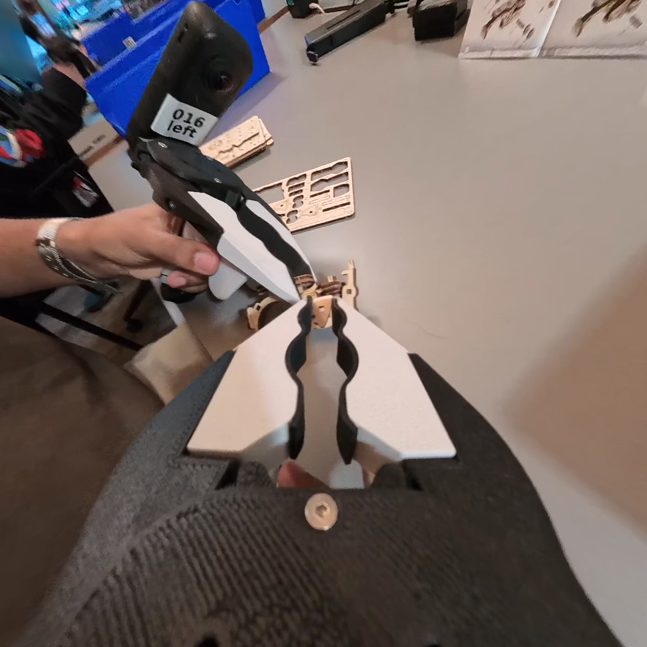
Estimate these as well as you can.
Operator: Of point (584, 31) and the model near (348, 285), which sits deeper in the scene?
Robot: That's point (584, 31).
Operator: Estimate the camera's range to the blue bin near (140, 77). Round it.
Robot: Close to 40 cm.
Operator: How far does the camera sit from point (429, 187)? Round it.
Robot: I'd estimate 24 cm.
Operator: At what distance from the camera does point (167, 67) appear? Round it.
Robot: The depth is 17 cm.
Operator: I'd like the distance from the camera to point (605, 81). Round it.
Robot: Roughly 23 cm.
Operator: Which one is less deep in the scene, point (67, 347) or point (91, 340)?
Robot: Looks like point (67, 347).
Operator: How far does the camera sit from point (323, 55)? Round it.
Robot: I'd estimate 46 cm.
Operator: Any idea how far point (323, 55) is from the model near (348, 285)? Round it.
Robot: ~52 cm
